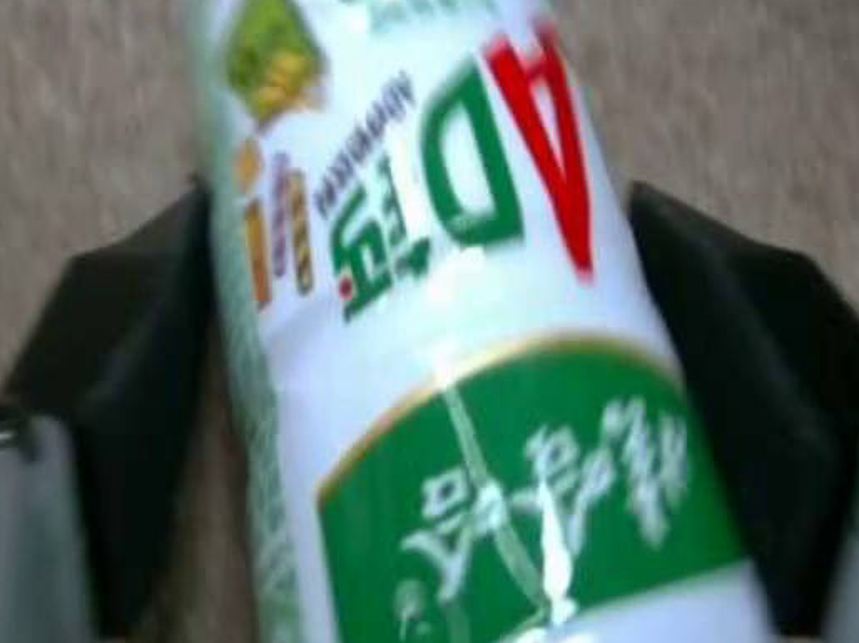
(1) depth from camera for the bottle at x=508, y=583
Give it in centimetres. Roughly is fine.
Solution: 7
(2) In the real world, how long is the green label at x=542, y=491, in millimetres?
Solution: 42
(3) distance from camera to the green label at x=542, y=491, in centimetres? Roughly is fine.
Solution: 8
